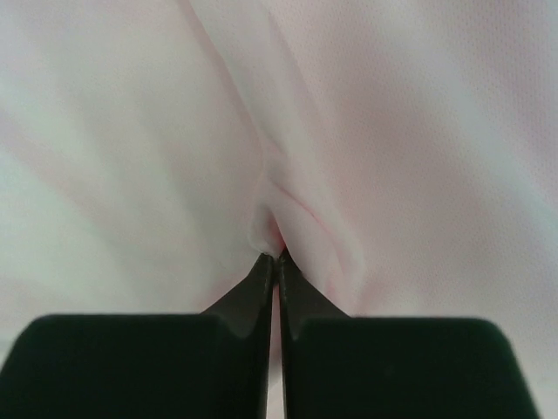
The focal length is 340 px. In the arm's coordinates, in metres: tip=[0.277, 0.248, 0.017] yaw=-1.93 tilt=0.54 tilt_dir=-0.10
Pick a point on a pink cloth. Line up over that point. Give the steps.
Pink cloth: at (183, 139)
Where the gripper would land: (277, 253)
Error right in the picture ≈ -0.039 m
Error up in the picture ≈ 0.049 m
Picture right, in the arm's axes = (cos(yaw), sin(yaw)) = (cos(-1.93), sin(-1.93)) = (-0.352, -0.936)
Picture up, in the arm's axes = (-sin(yaw), cos(yaw)) = (0.936, -0.352)
Move = error right × picture right + error up × picture up = -0.039 × (-0.352, -0.936) + 0.049 × (0.936, -0.352) = (0.060, 0.019) m
New position = tip + move = (0.277, 0.248) + (0.060, 0.019) = (0.337, 0.267) m
Length of the move = √(0.060² + 0.019²) = 0.063 m
Already lined up (within 0.02 m)? 0.063 ≥ 0.02, so no
